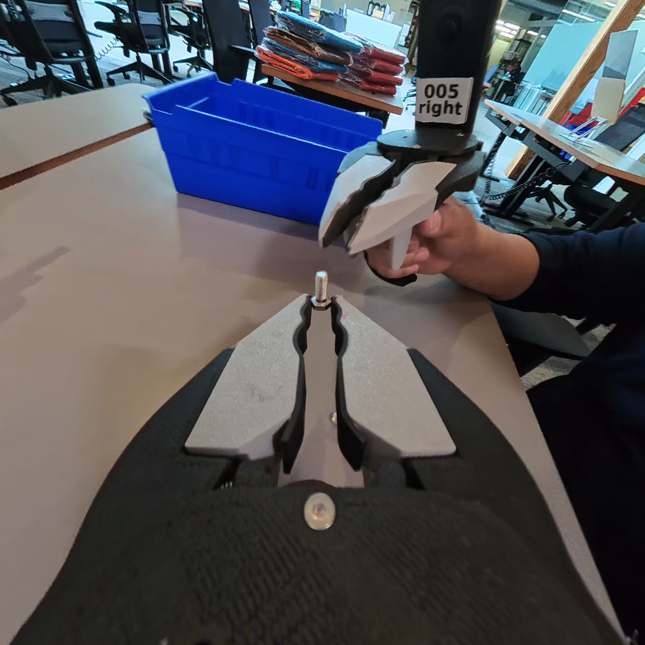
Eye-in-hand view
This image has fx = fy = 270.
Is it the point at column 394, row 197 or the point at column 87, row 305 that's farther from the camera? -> the point at column 87, row 305
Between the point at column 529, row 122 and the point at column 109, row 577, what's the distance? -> 319.3cm
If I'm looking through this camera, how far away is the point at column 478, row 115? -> 489.5cm
